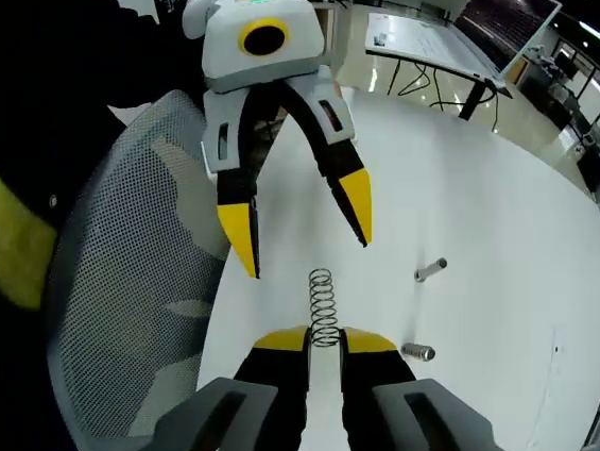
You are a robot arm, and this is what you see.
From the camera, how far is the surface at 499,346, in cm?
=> 18.3 cm
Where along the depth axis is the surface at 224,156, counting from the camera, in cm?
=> 12.5 cm
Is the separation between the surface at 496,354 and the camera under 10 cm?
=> no
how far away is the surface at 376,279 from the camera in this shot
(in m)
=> 0.246 m
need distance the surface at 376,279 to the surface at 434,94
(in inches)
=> 74.8 in
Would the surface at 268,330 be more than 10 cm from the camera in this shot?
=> yes
